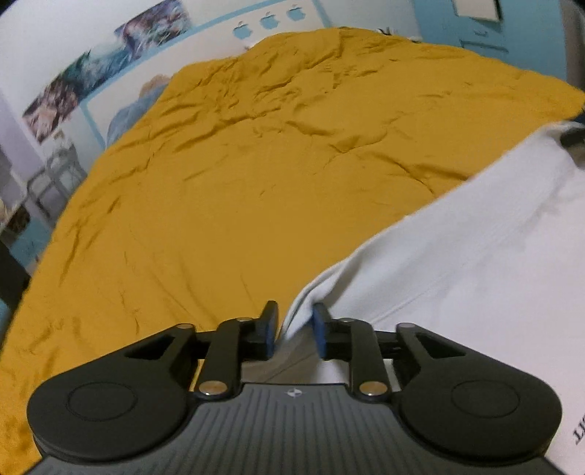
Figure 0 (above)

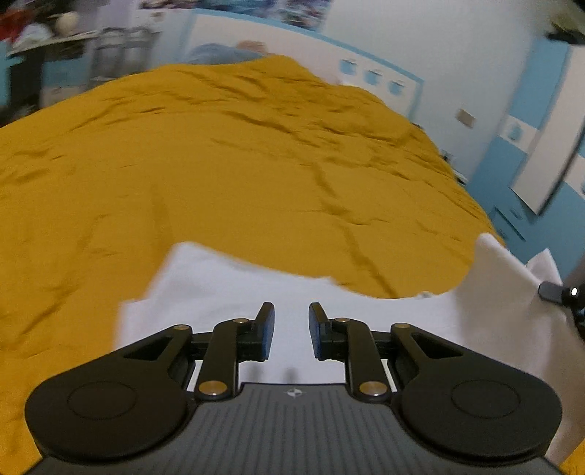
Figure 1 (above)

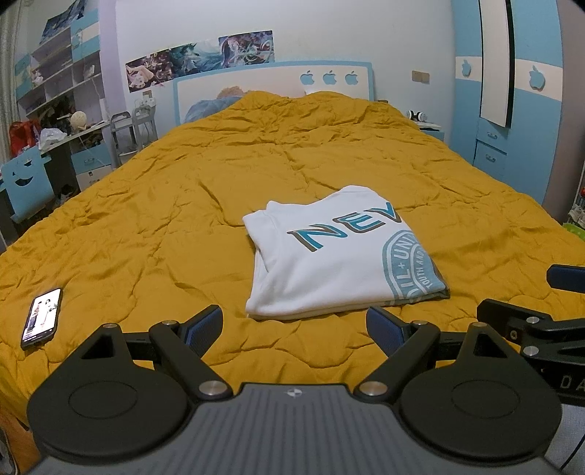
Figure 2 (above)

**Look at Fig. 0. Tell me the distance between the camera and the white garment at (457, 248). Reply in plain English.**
The distance between the lens and the white garment at (457, 248) is 0.162 m.

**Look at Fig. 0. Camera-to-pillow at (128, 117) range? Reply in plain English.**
Measured from the camera, the pillow at (128, 117) is 0.962 m away.

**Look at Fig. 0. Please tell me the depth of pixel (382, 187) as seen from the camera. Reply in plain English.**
Looking through the camera, pixel (382, 187) is about 0.253 m away.

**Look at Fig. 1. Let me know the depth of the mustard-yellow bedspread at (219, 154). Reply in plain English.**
The mustard-yellow bedspread at (219, 154) is at a depth of 0.509 m.

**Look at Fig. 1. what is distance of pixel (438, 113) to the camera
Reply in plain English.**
The distance from the camera to pixel (438, 113) is 1.601 m.

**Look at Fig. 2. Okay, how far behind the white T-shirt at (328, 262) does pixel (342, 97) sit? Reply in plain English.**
From the viewpoint, pixel (342, 97) is farther than the white T-shirt at (328, 262) by approximately 1.253 m.

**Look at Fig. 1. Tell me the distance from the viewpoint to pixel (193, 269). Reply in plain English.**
As far as I can tell, pixel (193, 269) is 0.255 m from the camera.

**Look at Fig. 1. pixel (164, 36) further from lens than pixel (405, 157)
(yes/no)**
Yes

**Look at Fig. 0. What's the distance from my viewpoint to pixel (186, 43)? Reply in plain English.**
Pixel (186, 43) sits 1.171 m from the camera.

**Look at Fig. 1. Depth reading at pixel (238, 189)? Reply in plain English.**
The distance between the lens and pixel (238, 189) is 0.420 m.

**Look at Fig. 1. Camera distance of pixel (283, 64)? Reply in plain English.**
The camera sees pixel (283, 64) at a depth of 1.118 m.

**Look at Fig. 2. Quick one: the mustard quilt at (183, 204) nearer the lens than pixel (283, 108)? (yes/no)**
Yes

